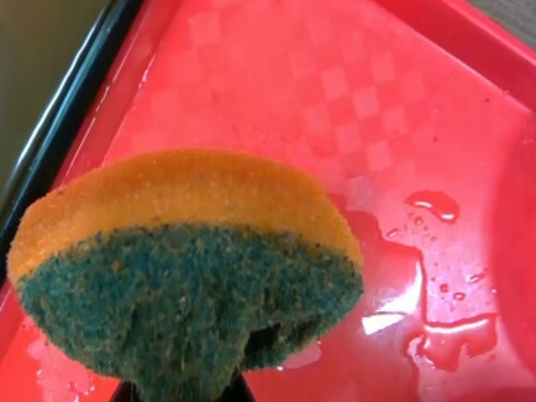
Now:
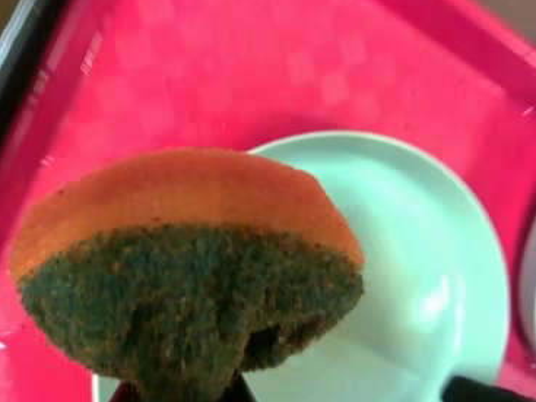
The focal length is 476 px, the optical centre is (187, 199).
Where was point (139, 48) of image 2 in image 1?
[189, 66]
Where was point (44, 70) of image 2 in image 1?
[106, 84]
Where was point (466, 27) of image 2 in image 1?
[491, 48]
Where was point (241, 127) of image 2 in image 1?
[279, 138]
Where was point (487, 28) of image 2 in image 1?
[511, 50]
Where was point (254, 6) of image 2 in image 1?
[293, 29]
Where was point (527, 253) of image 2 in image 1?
out of view
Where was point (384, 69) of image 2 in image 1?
[413, 87]
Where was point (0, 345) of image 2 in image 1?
hidden
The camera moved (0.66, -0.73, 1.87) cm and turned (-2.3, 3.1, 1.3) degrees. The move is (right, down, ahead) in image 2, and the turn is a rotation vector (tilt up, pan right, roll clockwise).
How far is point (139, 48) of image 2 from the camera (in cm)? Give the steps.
In image 1: (189, 66)
Lens distortion: small
With the camera's turn undone = (189, 66) rotated by (2.3, -3.1, -1.3) degrees = (160, 45)
Parallax in x = 160 - 139 = 21 px
Pixels from centre = 160 - 187 = -27 px
Depth = (focal length * move right - pixels from centre * move ahead) / parallax = (476 * 0.66 - (-27) * 1.87) / 21 = (314.16 - (-50.49)) / 21 = 364.65 / 21 = 17.4 cm
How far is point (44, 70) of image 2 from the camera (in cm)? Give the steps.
In image 1: (106, 84)
Lens distortion: small
With the camera's turn undone = (106, 84) rotated by (2.3, -3.1, -1.3) degrees = (75, 64)
Parallax in x = 75 - 44 = 31 px
Pixels from centre = 75 - 187 = -112 px
Depth = (focal length * move right - pixels from centre * move ahead) / parallax = (476 * 0.66 - (-112) * 1.87) / 31 = (314.16 - (-209.44)) / 31 = 523.6 / 31 = 16.9 cm
